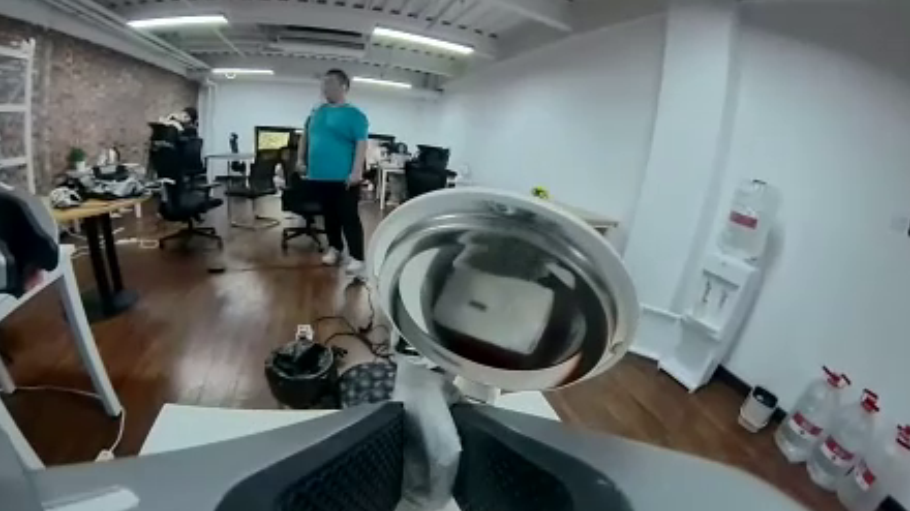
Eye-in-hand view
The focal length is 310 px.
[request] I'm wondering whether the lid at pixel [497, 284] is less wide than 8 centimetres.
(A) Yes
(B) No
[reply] (B) No
